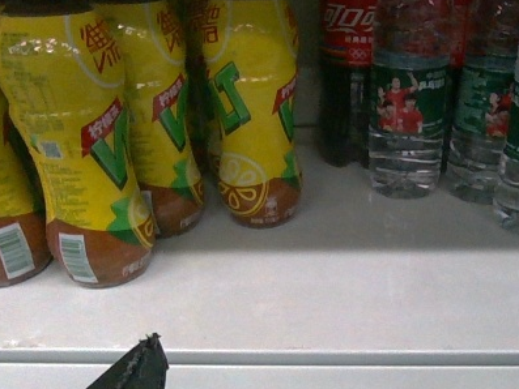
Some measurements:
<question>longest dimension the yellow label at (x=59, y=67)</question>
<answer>~4.7 inches</answer>
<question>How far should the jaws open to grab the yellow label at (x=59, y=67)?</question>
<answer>~2.2 inches</answer>
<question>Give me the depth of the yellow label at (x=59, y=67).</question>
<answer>~10.7 inches</answer>
